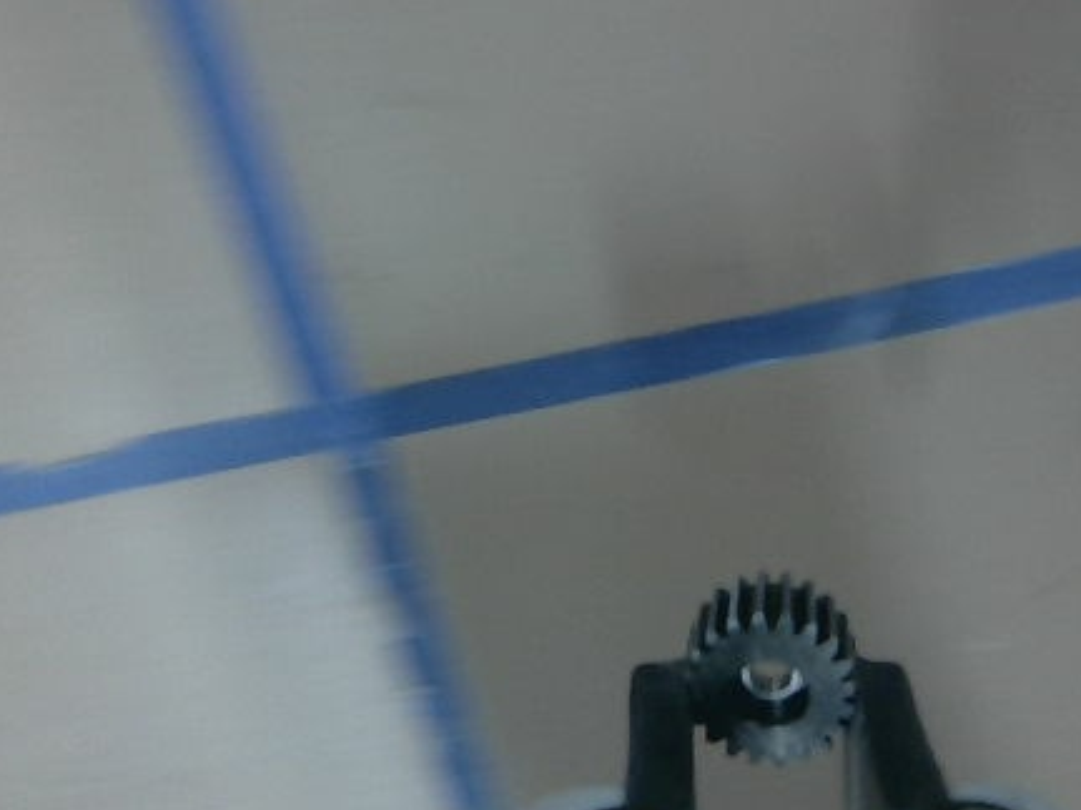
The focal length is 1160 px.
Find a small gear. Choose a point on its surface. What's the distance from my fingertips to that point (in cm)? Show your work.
Where the fingertips would meet: pixel (766, 735), depth ≈ 16.0 cm
Small gear: pixel (773, 645), depth ≈ 14.7 cm
Forward = object depth - fingertip depth = 14.7 - 16.0 = -1.3 cm
Right of the fingertips ≈ 0.0 cm
Down from the fingertips ≈ -1.6 cm
Total distance = sqrt(forward^2 + right^2 + down^2) = sqrt((-1.3)^2 + 0.0^2 + (-1.6)^2) = 2.1 cm
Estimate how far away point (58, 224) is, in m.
0.217
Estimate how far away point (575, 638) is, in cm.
23.9
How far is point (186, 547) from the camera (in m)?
0.233
